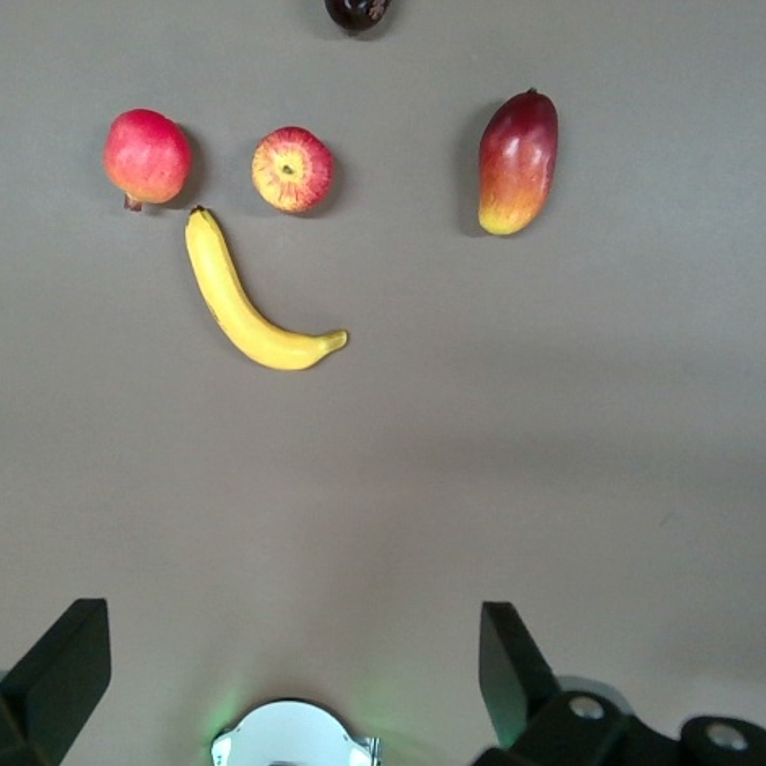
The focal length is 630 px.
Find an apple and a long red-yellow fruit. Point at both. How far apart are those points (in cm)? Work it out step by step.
Apple: at (290, 161), depth ≈ 54.2 cm
Long red-yellow fruit: at (521, 134), depth ≈ 53.7 cm
Gap in the image plane ≈ 19.9 cm
Depth gap = 54.2 - 53.7 = 0.5 cm
Distance = sqrt(gap in the image plane^2 + depth gap^2) = sqrt(19.9^2 + 0.5^2) = 19.9 cm
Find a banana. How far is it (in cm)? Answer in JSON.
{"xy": [275, 348], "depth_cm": 61.3}
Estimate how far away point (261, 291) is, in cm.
63.3
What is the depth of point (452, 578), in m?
0.694
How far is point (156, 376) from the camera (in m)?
0.657
